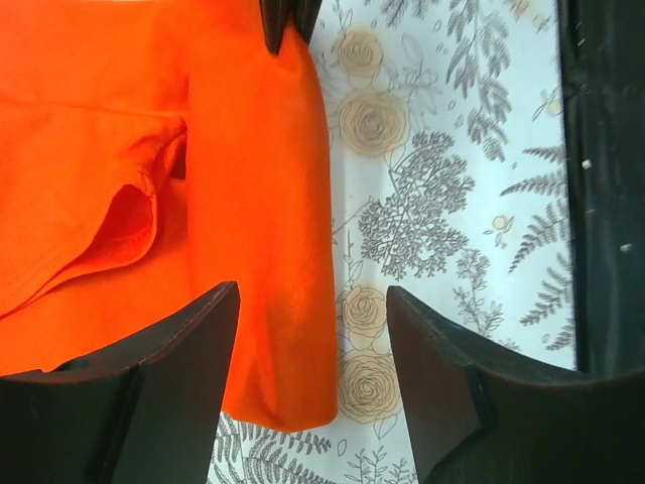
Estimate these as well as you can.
How far to the side of the end effector does the t-shirt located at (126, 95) lie? Use centimetres. No need to be exact. 10 cm to the left.
How much farther forward along the gripper's axis is the t-shirt than the fingertips? Use centimetres. No need to be exact. Around 12 cm.
